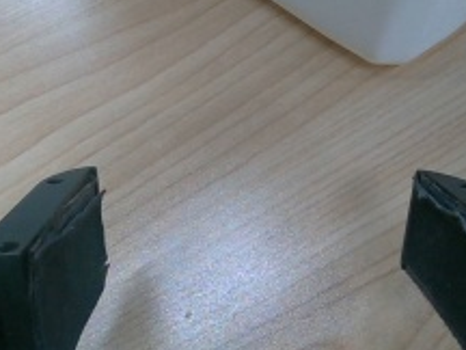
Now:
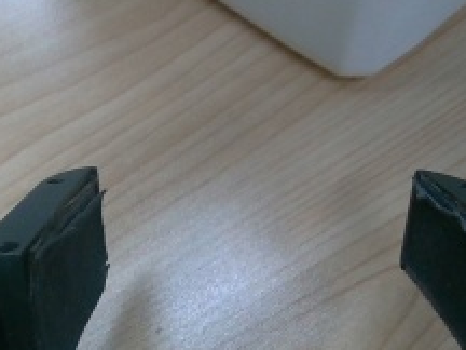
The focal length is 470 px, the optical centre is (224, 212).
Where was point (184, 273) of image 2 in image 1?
[214, 258]
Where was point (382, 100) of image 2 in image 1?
[416, 88]
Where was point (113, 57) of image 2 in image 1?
[143, 41]
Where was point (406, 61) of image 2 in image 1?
[441, 49]
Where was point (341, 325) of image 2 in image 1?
[373, 314]
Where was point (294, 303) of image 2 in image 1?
[325, 291]
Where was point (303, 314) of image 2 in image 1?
[334, 302]
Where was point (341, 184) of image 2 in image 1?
[374, 173]
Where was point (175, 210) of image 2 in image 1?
[206, 196]
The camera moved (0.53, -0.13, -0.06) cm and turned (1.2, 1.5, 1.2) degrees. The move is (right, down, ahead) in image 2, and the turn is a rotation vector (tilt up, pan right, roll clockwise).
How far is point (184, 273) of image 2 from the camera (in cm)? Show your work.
Match in image 1: (214, 258)
Lens distortion: small
With the camera's turn undone = (214, 258) rotated by (-1.2, -1.5, -1.2) degrees = (203, 268)
Disparity in x = 203 - 184 = 19 px
Pixels from centre = 203 - 224 = -21 px
Depth = (focal length × move right - pixels from centre × move ahead) / disparity = (470 × 0.53 - (-21) × (-0.06)) / 19 = (249.1 - 1.26) / 19 = 247.84 / 19 = 13.0 cm
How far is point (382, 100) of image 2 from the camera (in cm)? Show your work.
Match in image 1: (416, 88)
Lens distortion: small
With the camera's turn undone = (416, 88) rotated by (-1.2, -1.5, -1.2) degrees = (398, 96)
Disparity in x = 398 - 382 = 16 px
Pixels from centre = 398 - 224 = 174 px
Depth = (focal length × move right - pixels from centre × move ahead) / disparity = (470 × 0.53 - 174 × (-0.06)) / 16 = (249.1 - (-10.44)) / 16 = 259.54 / 16 = 16.2 cm
